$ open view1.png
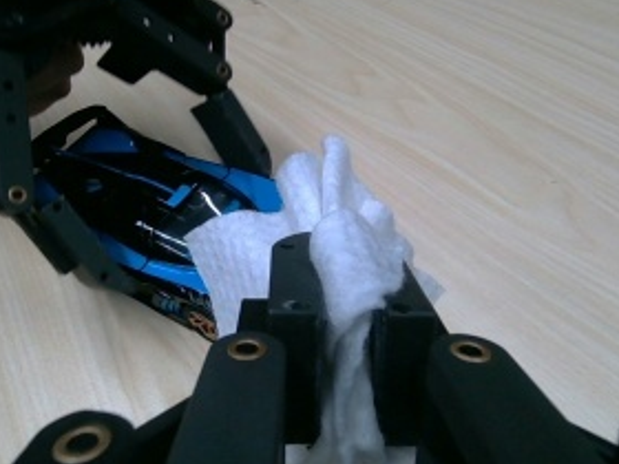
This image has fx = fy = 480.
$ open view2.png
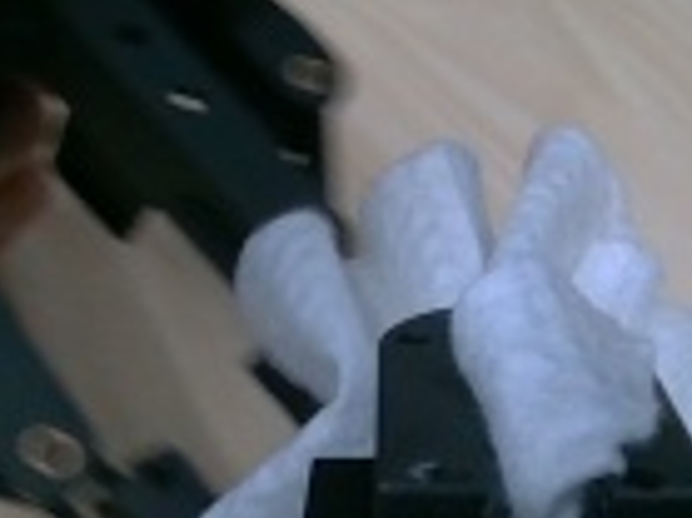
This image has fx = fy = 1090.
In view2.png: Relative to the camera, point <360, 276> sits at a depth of 12.3 centimetres.
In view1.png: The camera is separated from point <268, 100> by 27.8 centimetres.
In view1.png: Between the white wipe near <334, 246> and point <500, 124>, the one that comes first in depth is the white wipe near <334, 246>.
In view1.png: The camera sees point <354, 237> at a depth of 9.5 centimetres.
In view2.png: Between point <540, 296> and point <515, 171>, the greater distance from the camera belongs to point <515, 171>.
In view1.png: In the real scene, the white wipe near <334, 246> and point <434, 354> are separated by 3.1 centimetres, point to point.
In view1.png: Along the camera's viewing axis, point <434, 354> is 6.9 centimetres out.
